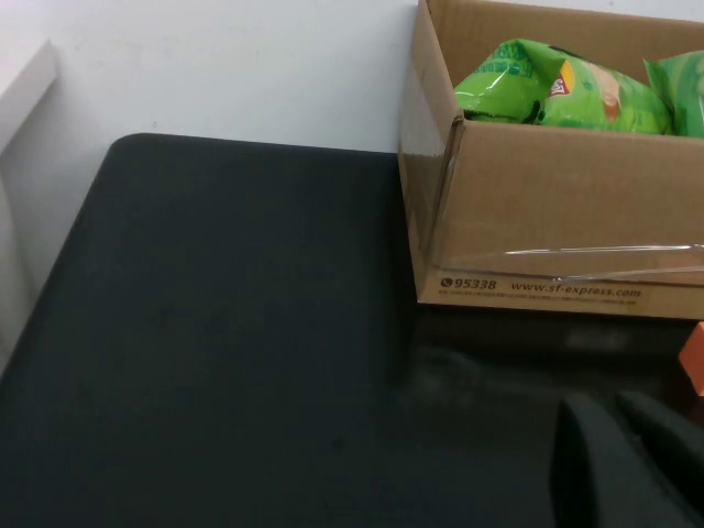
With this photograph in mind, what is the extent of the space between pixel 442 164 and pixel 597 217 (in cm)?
10.8

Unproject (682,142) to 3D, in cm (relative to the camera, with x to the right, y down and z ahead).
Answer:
(19.9, -7.8, 39.8)

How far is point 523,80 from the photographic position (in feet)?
1.509

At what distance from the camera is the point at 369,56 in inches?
23.98

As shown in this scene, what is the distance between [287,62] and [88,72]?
0.183 m

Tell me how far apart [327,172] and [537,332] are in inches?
9.93

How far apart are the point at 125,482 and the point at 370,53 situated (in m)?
0.423

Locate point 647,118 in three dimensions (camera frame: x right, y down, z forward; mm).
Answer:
(204, -105, 456)

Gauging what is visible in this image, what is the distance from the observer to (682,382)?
46.3cm

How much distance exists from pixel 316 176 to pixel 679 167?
0.311 metres

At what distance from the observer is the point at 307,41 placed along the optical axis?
1.967 ft

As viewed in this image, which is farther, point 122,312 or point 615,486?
point 122,312

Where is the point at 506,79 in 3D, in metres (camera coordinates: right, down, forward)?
(0.110, -0.134, 0.465)

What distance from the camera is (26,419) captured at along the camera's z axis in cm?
38.5

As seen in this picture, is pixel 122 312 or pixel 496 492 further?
pixel 122 312

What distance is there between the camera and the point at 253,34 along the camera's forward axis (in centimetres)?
59.5

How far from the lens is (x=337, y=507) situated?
36.2 centimetres

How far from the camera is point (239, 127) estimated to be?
65.3cm

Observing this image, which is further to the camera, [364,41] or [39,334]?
[364,41]

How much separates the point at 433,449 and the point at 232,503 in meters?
0.121

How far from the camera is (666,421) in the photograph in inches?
3.91

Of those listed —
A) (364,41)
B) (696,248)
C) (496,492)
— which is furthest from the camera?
(364,41)

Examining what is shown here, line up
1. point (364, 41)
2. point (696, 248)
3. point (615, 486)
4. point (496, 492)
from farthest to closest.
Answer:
1. point (364, 41)
2. point (696, 248)
3. point (496, 492)
4. point (615, 486)
